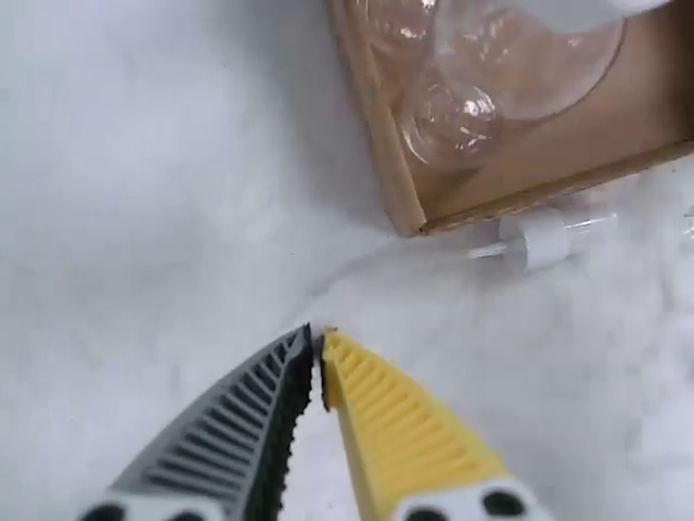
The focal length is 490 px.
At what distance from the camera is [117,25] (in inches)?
8.02

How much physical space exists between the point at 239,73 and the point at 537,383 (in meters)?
0.177

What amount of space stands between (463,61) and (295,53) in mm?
69

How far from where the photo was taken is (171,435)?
96mm

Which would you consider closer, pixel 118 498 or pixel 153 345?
pixel 118 498

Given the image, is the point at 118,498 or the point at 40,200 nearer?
the point at 118,498

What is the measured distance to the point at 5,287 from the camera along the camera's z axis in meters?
0.203

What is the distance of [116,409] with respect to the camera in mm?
201

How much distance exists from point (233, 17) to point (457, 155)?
0.110 meters

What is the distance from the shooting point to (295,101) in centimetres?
20.3

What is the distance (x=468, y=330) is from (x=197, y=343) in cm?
11.1

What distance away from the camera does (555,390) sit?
20.1cm

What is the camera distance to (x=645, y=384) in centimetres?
20.8

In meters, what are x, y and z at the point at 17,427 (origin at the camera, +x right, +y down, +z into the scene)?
(-0.137, 0.068, 0.202)

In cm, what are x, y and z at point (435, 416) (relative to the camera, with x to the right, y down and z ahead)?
(1.9, 3.3, 10.5)

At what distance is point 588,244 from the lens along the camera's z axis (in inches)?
8.11

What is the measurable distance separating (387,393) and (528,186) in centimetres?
12.5

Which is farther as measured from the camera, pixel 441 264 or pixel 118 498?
pixel 441 264

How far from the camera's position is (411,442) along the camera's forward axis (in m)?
0.097

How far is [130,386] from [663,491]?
8.90 inches

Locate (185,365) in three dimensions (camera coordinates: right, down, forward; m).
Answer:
(-0.066, 0.042, 0.201)
